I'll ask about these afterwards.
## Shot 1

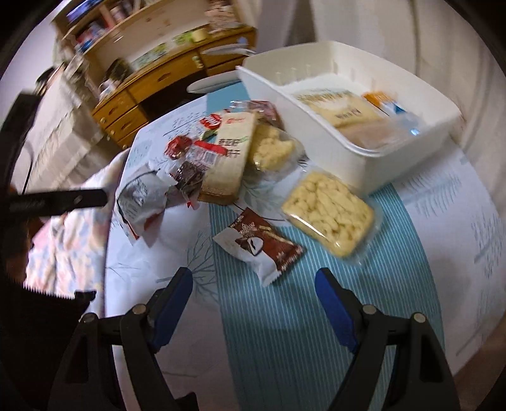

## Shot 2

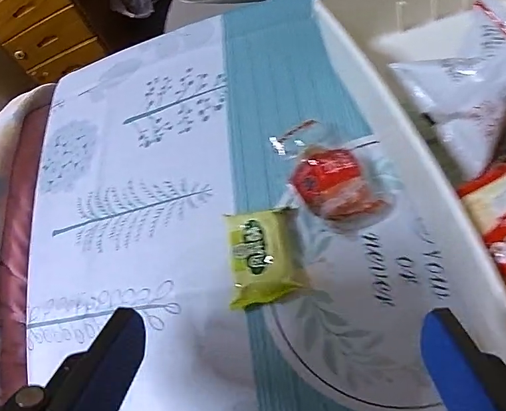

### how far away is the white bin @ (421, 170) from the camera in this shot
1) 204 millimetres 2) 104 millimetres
1

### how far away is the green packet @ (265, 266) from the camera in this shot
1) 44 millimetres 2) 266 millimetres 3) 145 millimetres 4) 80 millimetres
2

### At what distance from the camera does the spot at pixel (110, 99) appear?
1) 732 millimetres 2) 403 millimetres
2

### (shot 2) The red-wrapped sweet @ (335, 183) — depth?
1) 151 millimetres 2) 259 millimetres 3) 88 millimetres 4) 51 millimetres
2

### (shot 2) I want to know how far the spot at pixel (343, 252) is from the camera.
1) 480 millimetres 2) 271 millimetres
2

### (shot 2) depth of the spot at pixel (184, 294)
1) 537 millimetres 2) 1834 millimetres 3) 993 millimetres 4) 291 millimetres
4

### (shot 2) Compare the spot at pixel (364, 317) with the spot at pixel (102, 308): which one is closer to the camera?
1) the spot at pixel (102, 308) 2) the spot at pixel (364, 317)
2

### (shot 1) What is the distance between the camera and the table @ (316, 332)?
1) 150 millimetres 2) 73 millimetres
1

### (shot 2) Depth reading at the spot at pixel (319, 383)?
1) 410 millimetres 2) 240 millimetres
2

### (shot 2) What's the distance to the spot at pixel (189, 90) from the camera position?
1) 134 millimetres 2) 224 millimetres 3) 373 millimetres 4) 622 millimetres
3

